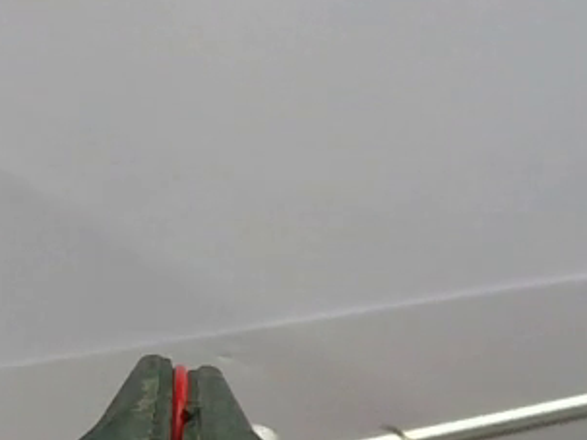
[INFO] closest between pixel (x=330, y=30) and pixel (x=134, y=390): Pixel (x=134, y=390).
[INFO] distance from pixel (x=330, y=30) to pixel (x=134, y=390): 584 mm.
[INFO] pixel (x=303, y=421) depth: 707 mm.
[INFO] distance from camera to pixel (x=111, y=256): 681 mm.
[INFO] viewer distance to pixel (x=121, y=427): 105 mm.
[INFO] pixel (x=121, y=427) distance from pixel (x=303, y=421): 620 mm.
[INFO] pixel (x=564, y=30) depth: 691 mm.
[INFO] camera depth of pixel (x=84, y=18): 661 mm.
